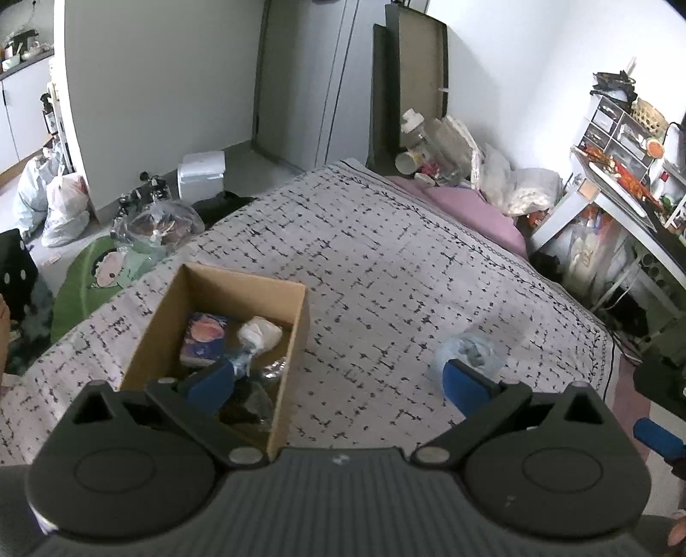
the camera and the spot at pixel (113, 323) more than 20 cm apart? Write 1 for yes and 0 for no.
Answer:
1
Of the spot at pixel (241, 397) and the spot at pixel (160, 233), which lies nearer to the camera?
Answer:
spot at pixel (241, 397)
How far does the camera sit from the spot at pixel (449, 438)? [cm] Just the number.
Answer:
6.5
